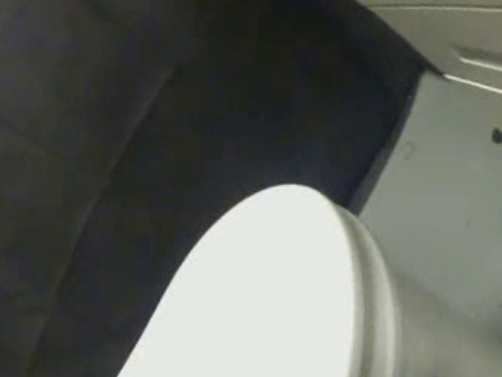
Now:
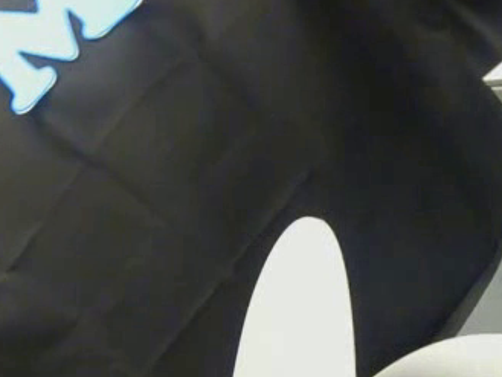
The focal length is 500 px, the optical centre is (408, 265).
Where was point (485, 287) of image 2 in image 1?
[389, 156]
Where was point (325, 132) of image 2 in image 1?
[187, 23]
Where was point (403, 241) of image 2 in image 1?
[289, 123]
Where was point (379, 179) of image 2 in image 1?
[252, 62]
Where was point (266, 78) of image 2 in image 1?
out of view
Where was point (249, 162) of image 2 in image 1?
[111, 69]
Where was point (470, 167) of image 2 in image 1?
[356, 37]
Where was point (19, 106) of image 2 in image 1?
out of view
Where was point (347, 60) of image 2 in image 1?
out of view
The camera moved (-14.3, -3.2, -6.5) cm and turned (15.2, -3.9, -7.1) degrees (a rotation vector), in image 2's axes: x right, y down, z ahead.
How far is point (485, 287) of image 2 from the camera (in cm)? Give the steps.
In image 1: (389, 156)
Lens distortion: too large to triangulate
Depth ≈ 122.1 cm
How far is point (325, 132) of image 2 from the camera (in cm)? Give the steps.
In image 1: (187, 23)
Lens distortion: too large to triangulate
Depth ≈ 102.7 cm
